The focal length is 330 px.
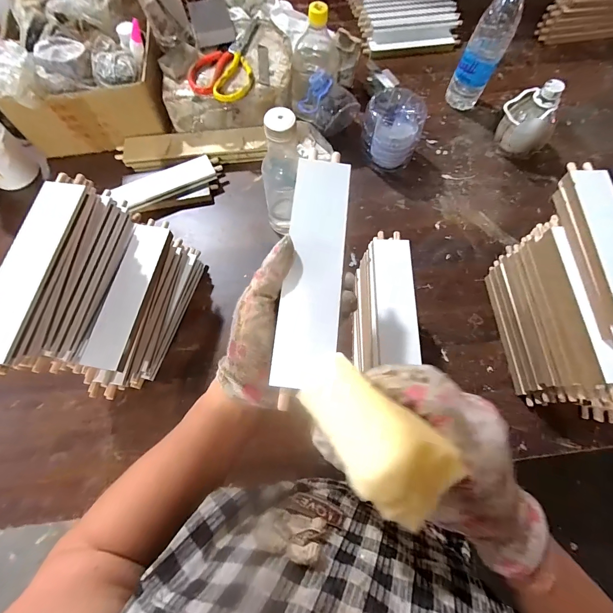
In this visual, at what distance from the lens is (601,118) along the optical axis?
695 mm

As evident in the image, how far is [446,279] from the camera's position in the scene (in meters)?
0.56

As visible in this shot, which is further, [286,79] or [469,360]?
[286,79]

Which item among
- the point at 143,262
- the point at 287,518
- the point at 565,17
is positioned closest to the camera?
the point at 287,518

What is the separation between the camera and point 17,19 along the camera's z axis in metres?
0.54

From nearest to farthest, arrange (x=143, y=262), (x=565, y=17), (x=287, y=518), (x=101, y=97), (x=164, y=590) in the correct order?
(x=164, y=590)
(x=287, y=518)
(x=143, y=262)
(x=101, y=97)
(x=565, y=17)

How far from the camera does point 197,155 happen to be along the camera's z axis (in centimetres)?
60.5

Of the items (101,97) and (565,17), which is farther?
(565,17)

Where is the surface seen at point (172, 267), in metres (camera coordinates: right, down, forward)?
(-0.191, -0.056, 0.470)

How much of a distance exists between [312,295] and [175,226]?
1.417 ft

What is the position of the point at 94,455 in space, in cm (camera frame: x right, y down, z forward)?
(-29.5, 20.8, 45.8)

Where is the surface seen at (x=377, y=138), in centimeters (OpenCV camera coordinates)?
(12.8, -30.2, 59.2)

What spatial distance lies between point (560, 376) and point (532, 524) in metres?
0.27

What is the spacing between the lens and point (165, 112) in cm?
59.3

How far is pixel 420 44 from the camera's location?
737 mm

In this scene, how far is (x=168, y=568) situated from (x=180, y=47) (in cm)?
72.3

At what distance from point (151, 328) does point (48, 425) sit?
0.686ft

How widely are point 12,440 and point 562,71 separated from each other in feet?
4.05

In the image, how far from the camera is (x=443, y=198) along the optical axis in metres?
0.61

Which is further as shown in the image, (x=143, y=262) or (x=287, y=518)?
(x=143, y=262)

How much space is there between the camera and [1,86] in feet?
1.60

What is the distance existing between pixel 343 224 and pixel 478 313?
37.3 centimetres

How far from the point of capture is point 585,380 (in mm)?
375
